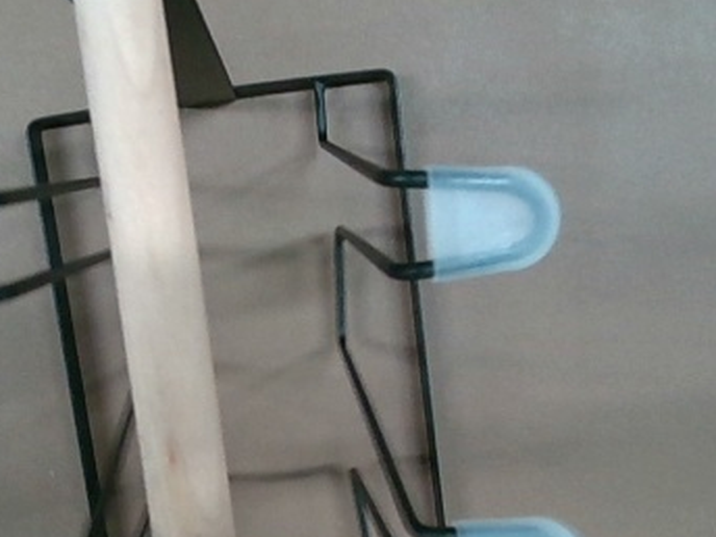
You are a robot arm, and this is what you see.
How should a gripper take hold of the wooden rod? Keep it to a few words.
Grip across its width, avoiding the wires.
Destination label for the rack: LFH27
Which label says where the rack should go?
The rack should go to LFH27.
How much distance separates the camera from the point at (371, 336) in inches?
11.7 inches
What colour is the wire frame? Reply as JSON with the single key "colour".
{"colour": "black"}
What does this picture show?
A black wire rack with translucent blue covers on its looped prongs and a pale wooden rod lying across it, against a plain greyish-brown surface.
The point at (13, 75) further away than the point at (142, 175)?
yes
